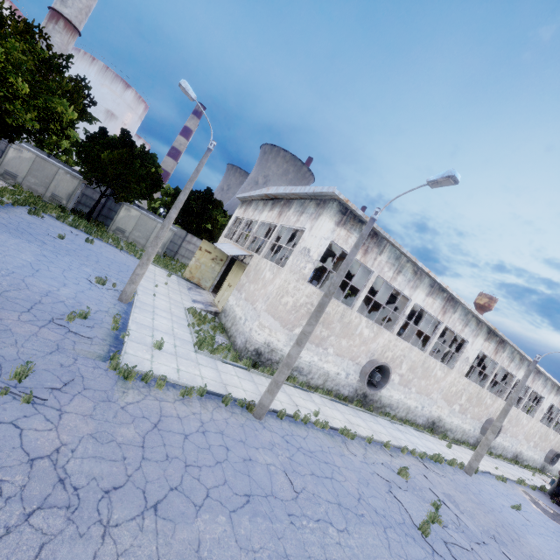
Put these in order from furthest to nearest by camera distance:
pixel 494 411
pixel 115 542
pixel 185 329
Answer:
pixel 494 411 > pixel 185 329 > pixel 115 542

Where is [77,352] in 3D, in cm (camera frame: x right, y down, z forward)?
(-604, 215, 834)

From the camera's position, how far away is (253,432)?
9422 millimetres

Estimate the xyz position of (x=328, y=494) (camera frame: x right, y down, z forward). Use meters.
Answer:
(1.48, 6.55, 8.54)

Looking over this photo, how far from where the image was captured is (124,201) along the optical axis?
86.3ft

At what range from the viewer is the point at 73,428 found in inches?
235

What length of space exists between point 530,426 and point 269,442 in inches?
1455

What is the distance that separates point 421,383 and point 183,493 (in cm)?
2020

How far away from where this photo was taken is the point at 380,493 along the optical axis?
1023 centimetres

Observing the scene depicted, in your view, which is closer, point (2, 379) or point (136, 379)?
point (2, 379)

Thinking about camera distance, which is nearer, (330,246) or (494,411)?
(330,246)

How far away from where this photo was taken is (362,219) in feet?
49.9

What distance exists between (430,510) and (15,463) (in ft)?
42.0

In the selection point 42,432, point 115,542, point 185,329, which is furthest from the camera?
point 185,329

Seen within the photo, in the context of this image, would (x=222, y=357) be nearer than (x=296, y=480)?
No

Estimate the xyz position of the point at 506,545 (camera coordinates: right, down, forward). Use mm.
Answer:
(9454, 11100, 11703)

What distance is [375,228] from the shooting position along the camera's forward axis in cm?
1550

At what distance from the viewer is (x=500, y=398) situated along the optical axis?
27.0 metres

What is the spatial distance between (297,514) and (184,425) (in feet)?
12.2

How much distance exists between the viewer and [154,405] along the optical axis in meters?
8.01

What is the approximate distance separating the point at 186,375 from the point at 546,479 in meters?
46.2

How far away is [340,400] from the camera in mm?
18094

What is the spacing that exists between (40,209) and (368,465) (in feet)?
83.7
